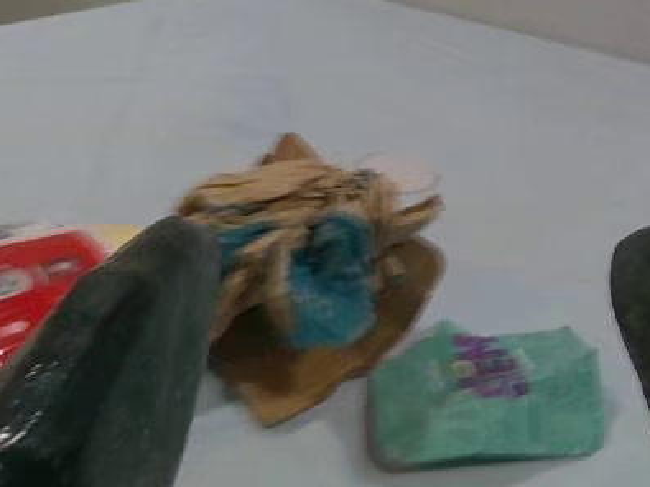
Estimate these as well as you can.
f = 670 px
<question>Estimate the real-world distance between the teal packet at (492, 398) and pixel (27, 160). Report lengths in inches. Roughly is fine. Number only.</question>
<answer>11</answer>
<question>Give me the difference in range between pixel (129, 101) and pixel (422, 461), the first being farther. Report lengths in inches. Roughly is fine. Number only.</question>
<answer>9</answer>
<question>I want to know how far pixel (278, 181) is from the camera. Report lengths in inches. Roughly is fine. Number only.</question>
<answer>9</answer>
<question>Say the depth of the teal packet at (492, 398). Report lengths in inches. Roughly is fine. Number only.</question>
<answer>9</answer>
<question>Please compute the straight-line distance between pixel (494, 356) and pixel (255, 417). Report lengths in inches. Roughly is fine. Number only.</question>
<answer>3</answer>
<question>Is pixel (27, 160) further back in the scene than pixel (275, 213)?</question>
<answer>yes</answer>
